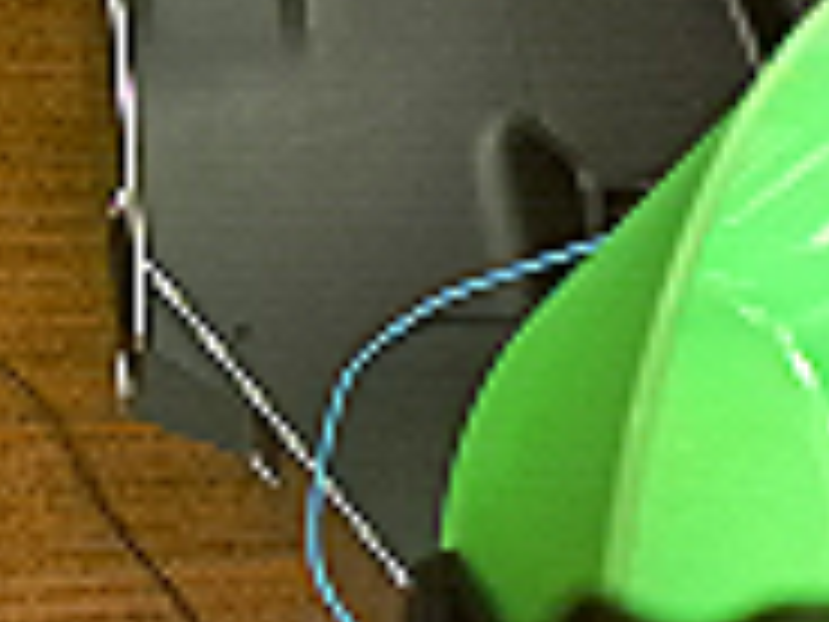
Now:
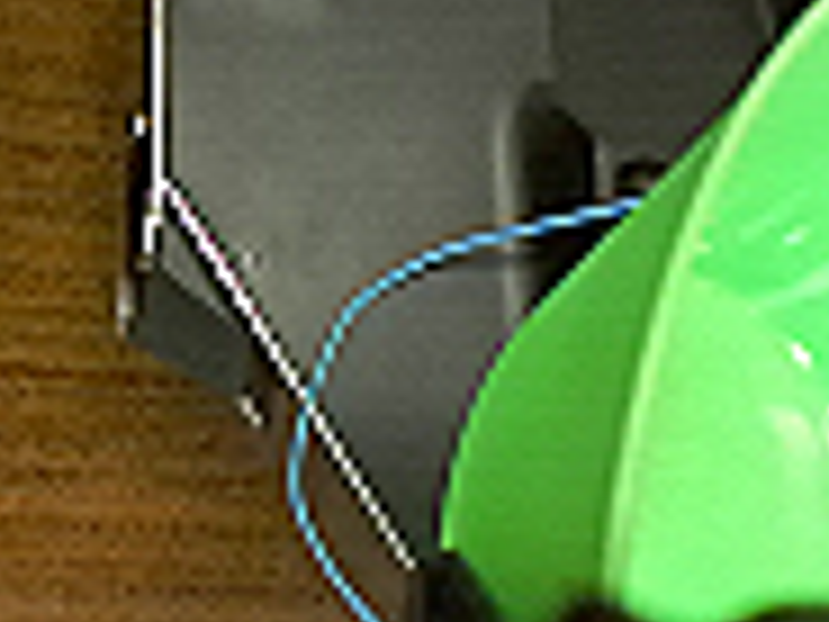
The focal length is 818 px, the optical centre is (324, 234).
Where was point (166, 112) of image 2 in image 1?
[142, 194]
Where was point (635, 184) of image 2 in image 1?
[619, 211]
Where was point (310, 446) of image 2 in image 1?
[325, 518]
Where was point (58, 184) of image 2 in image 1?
[41, 245]
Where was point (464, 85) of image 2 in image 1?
[439, 125]
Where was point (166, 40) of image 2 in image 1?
[133, 119]
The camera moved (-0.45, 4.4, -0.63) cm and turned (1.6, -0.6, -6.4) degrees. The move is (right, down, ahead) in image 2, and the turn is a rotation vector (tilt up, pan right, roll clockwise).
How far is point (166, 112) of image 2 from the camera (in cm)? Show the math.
In image 1: (142, 194)
Lens distortion: small
With the camera's turn undone = (142, 194) rotated by (-1.6, 0.6, 6.4) degrees = (155, 197)
Disparity in y = 197 − 112 = 85 px
Pixels from centre = 197 − 234 = -37 px
Depth = (focal length × move down − pixels from centre × move ahead) ÷ disparity = (818 × 4.4 − (-37) × (-0.63)) ÷ 85 = (3599.2 − 23.31) ÷ 85 = 3575.89 ÷ 85 = 42.1 cm
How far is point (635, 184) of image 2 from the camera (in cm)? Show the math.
In image 1: (619, 211)
Lens distortion: small
With the camera's turn undone = (619, 211) rotated by (-1.6, 0.6, 6.4) degrees = (628, 267)
Disparity in y = 267 − 184 = 83 px
Pixels from centre = 267 − 234 = 33 px
Depth = (focal length × move down − pixels from centre × move ahead) ÷ disparity = (818 × 4.4 − 33 × (-0.63)) ÷ 83 = (3599.2 − (-20.79)) ÷ 83 = 3619.99 ÷ 83 = 43.6 cm
